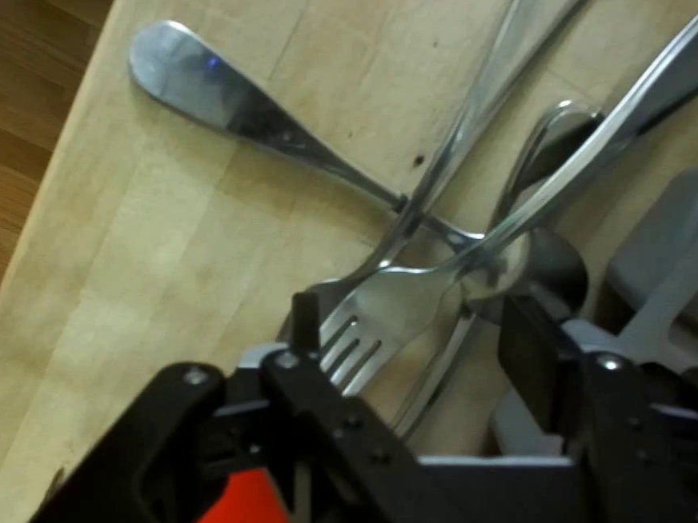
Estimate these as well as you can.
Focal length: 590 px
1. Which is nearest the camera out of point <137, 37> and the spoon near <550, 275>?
Point <137, 37>
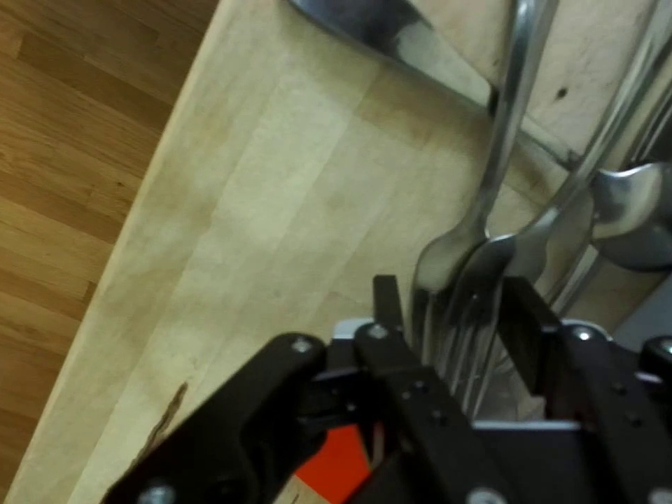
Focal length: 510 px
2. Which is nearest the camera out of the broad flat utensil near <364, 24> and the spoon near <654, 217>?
The broad flat utensil
